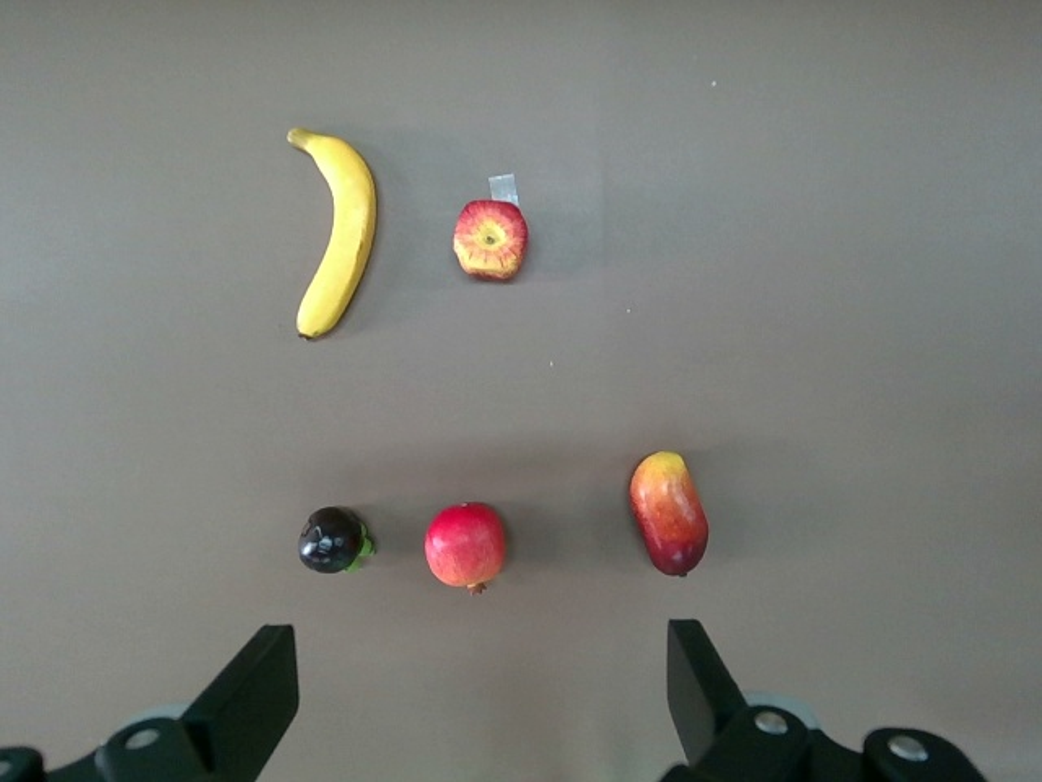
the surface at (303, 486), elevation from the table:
0 mm
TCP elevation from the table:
460 mm
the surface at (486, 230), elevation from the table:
60 mm
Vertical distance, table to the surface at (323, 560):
63 mm
